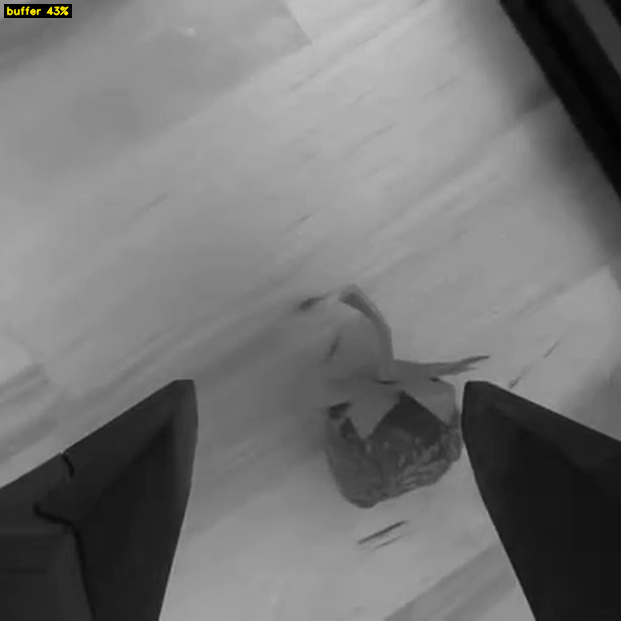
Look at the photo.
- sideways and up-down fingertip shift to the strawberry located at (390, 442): Right by 0.4 inches, then down by 0.6 inches.
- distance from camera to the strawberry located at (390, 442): 4.9 inches.
